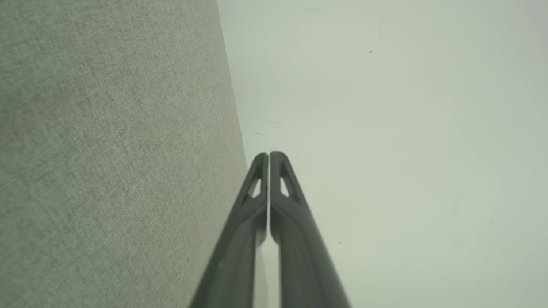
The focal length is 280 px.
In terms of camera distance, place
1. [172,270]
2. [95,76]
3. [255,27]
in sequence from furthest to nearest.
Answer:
[255,27]
[172,270]
[95,76]

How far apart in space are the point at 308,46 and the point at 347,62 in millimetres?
75

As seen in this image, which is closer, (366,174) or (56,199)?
(56,199)

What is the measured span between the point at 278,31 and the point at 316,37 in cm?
7.1

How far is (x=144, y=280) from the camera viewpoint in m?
0.226

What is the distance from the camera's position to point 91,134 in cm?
17.5

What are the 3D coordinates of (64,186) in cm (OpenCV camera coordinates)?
(-12.1, 1.9, 15.5)

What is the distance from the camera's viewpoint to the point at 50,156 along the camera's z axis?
147 millimetres

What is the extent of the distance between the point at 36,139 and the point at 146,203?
0.351 feet

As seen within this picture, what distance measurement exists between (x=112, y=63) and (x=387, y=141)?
49.9cm

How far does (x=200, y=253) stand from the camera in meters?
0.323

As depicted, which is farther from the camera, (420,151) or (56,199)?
(420,151)

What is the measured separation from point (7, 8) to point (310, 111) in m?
0.463

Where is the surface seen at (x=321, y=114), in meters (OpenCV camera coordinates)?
(0.091, -0.077, 0.545)

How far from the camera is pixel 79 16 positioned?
6.66 inches

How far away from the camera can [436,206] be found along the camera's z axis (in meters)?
0.614

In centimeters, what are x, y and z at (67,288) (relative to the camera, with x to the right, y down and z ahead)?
(-12.1, 8.0, 15.6)

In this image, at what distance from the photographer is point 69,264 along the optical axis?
0.158 metres

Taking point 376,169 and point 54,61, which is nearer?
point 54,61

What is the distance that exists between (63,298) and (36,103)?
112 mm

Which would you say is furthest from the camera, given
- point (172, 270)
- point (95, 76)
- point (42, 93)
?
point (172, 270)

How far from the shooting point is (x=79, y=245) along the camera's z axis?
0.165 meters

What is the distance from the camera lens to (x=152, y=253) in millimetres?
238
